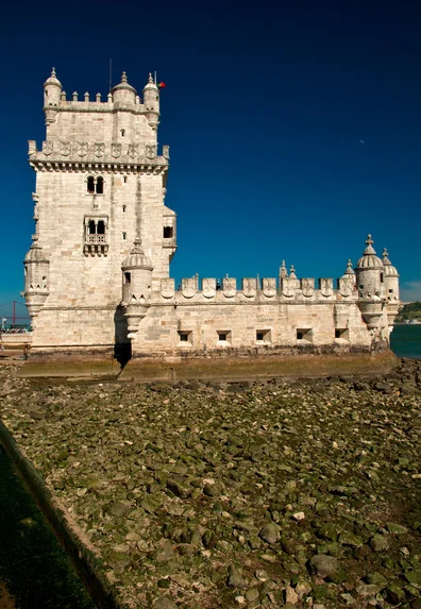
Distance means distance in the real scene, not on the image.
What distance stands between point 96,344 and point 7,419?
32.3 ft

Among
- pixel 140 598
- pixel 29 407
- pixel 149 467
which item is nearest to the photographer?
pixel 140 598

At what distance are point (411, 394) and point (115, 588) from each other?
14.2 m

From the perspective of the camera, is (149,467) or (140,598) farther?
(149,467)

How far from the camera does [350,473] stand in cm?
917

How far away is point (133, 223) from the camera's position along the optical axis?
25029 mm

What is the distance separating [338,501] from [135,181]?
69.9 feet

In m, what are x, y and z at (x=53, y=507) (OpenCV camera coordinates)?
(-2.97, 3.84, 8.20)

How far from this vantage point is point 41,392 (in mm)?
18441

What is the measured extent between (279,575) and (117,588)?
7.27 ft

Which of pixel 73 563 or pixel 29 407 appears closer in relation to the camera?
pixel 73 563

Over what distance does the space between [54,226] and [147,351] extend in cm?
931

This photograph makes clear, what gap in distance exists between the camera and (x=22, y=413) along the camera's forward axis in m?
15.0

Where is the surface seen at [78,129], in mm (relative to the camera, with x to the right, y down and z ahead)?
(-7598, -10069, 24964)

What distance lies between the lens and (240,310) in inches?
851

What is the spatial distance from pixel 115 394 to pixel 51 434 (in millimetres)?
4876

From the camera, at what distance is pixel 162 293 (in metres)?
20.9

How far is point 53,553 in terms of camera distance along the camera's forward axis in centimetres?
748

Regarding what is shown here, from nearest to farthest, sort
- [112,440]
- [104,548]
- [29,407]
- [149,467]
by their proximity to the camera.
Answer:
[104,548] < [149,467] < [112,440] < [29,407]

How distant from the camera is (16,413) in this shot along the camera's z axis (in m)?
15.1

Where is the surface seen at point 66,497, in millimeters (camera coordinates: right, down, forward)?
(-2812, 3778, 8462)

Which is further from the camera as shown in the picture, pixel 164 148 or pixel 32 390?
pixel 164 148

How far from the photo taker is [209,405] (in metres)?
15.4
